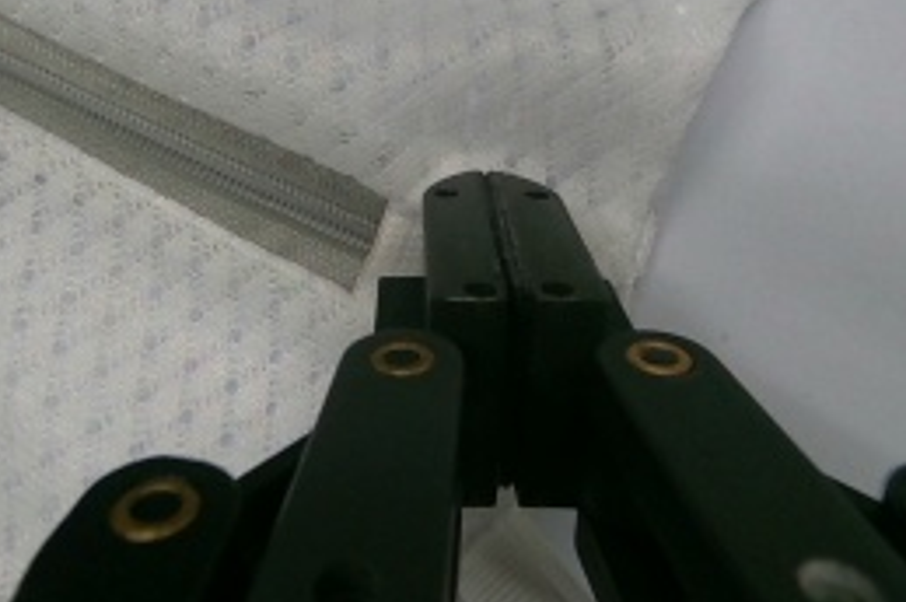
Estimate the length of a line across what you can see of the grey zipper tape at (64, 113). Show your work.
Physical span ≈ 1.5 cm
Edge pixels: (7, 111), (44, 40)
Span in the image = √((44 - 7)² + (111 - 40)²) = 80 px
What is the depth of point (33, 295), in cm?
11.1
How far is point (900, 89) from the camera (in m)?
0.124
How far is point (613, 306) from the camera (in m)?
0.079
